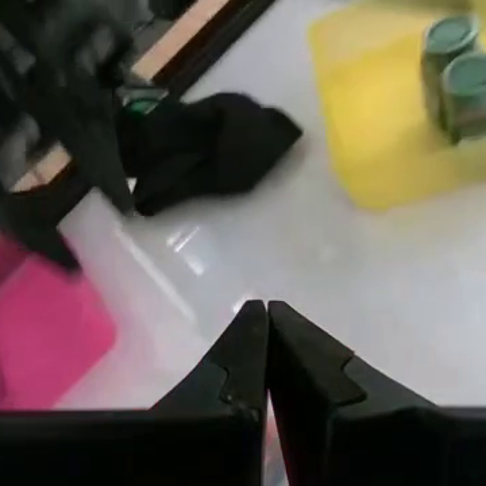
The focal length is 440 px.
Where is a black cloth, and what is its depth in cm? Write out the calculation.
Location: (203, 147)
Edge pixels: (200, 100), (223, 195)
Span in pixels = sqrt((223 - 200)**2 + (195 - 100)**2) = 98 px
Physical span ~ 12.1 cm
Depth = focal length * physical span / span in pixels = 440 * 12.1 / 98 = 54.3 cm
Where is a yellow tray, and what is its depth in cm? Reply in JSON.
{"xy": [384, 107], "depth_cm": 49.7}
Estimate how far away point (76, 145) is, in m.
0.22
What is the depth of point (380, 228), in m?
0.43
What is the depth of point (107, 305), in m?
0.55
